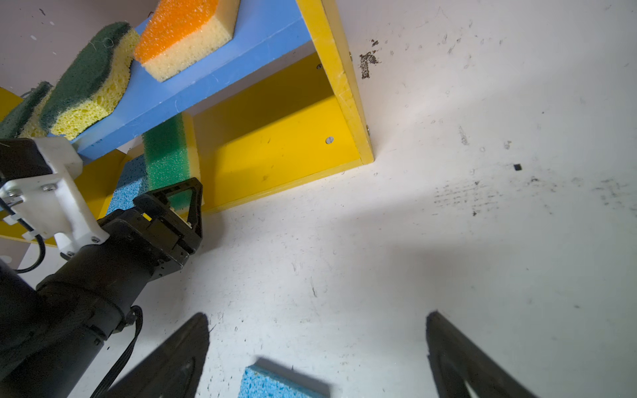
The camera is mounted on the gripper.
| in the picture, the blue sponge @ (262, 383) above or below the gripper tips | below |
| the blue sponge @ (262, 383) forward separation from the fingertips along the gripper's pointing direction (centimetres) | 4 |
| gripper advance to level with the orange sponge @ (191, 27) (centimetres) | 11 |
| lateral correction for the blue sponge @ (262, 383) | left |
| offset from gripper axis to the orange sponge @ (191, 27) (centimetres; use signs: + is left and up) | 8, 11 |
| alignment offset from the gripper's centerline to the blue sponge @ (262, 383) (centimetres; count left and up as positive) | 4, -12 |
